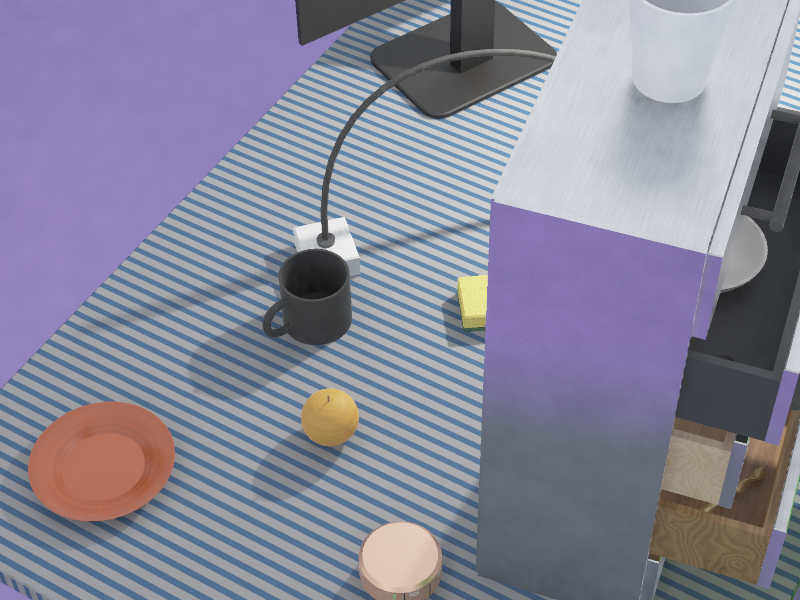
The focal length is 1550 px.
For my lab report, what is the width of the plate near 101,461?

0.16m

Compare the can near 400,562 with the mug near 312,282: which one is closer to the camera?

The can

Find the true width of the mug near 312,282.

0.08m

